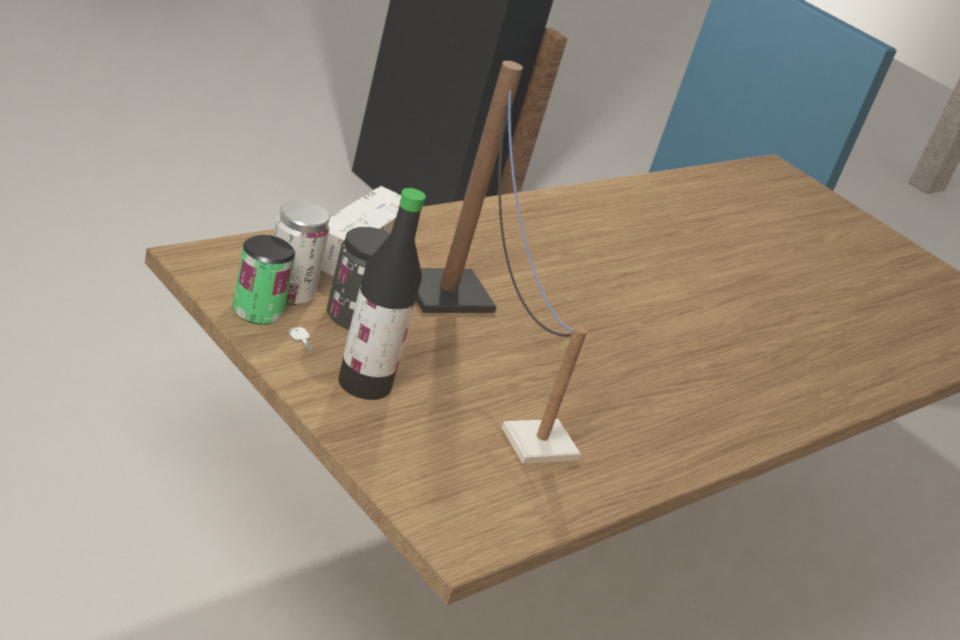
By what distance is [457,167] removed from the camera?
326.2 cm

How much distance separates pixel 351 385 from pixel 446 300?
11.82 inches

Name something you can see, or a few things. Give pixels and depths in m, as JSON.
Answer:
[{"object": "jar", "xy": [306, 244], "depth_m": 1.802}, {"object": "can", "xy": [263, 279], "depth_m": 1.753}]

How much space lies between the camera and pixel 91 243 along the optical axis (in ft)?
9.74

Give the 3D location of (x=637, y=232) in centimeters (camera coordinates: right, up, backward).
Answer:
(29.6, 16.4, -236.5)

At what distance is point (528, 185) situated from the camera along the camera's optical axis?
3849mm

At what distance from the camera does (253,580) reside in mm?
2210

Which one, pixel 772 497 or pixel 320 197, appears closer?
pixel 772 497

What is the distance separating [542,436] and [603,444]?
107mm

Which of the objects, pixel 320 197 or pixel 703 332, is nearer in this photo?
pixel 703 332

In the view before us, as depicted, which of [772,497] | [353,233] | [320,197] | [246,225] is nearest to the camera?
[353,233]

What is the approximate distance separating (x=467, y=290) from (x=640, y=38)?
142.24 inches

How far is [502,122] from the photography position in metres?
1.82

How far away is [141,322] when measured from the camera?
2758 mm

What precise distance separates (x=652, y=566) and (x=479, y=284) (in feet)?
2.67

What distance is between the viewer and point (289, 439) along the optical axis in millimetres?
2555

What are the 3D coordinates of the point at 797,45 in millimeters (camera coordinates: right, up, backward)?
(733, 634, -2908)

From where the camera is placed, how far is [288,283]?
5.869 ft
